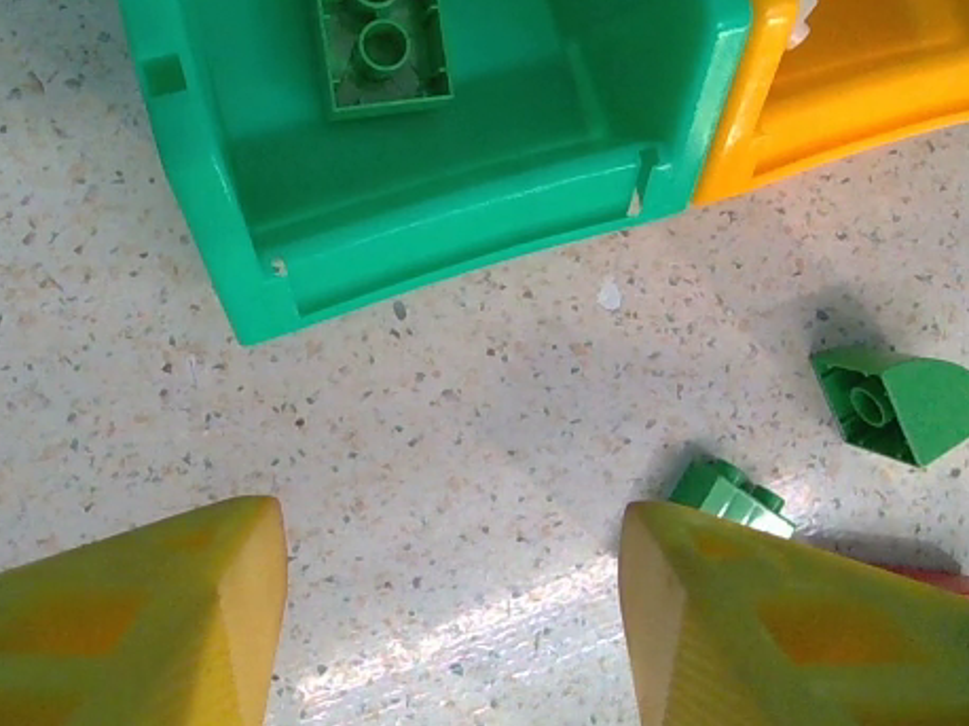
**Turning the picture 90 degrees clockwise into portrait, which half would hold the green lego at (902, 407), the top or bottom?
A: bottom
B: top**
A: bottom

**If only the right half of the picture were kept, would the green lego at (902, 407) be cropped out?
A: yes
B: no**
B: no

